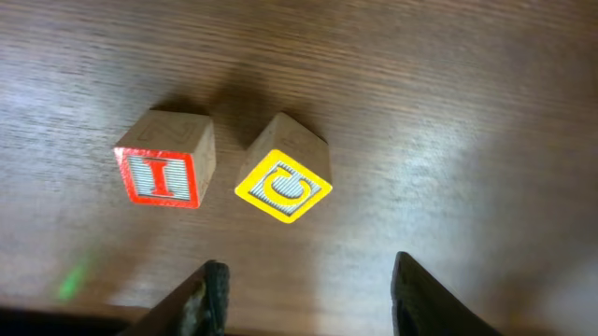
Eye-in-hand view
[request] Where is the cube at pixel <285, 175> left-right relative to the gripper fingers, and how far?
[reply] left: 0.005m
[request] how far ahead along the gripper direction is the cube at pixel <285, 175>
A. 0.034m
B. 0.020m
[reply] A. 0.034m
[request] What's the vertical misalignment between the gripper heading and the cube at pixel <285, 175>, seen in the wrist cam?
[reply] up: 0.017m
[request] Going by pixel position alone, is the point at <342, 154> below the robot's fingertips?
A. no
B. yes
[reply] A. no
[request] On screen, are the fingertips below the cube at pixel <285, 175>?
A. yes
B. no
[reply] A. yes
